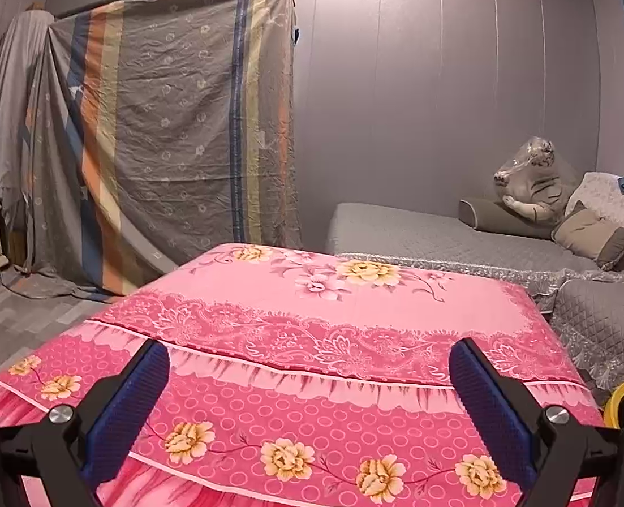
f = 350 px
Prompt: Relative to the spot at 147,82, how far back does the spot at 312,222 sit?
Response: ~2.4 feet.

Prompt: does the spot at 201,203 sit further than 9 feet away from the lens
Response: No.

Prompt: How far does the spot at 147,82 sit from the spot at 412,195?
Response: ~5.4 feet.

Prompt: Please determine how far apart the spot at 460,179 and the spot at 511,154 are.
Response: ~1.4 feet.

